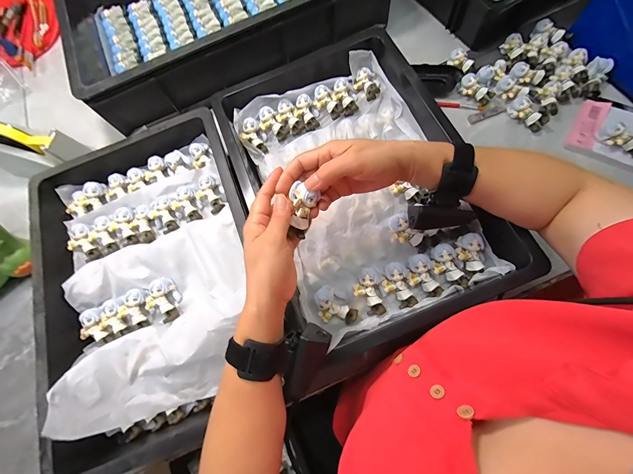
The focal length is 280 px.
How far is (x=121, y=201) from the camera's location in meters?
0.448

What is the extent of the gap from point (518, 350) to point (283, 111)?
1.496 ft

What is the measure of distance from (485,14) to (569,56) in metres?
0.154

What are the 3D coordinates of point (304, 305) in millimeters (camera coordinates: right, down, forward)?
(-16, 93, 374)

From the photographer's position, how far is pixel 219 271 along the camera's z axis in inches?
15.71

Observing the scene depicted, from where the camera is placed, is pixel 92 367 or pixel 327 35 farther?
pixel 327 35

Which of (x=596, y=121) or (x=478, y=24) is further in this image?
(x=478, y=24)

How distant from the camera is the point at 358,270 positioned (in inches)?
16.01

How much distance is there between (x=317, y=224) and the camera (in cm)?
42.5

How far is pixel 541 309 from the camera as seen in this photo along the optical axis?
0.686ft

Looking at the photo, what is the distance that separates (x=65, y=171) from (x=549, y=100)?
2.565 feet

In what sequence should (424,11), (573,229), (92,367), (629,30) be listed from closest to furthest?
1. (573,229)
2. (92,367)
3. (629,30)
4. (424,11)

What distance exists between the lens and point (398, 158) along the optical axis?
0.285 meters

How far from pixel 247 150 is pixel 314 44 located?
0.261 m

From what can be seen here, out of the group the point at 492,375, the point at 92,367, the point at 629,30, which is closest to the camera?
the point at 492,375

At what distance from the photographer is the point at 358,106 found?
491 mm

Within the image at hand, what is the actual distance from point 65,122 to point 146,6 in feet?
1.015

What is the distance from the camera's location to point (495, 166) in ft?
0.969

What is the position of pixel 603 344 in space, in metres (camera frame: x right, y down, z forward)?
(0.179, 0.067, 0.172)

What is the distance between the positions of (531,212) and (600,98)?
0.325m

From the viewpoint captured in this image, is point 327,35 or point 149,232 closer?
point 149,232

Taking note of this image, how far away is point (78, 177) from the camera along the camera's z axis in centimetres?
44.5

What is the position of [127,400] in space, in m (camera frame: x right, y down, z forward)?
(-0.250, 0.216, 0.363)
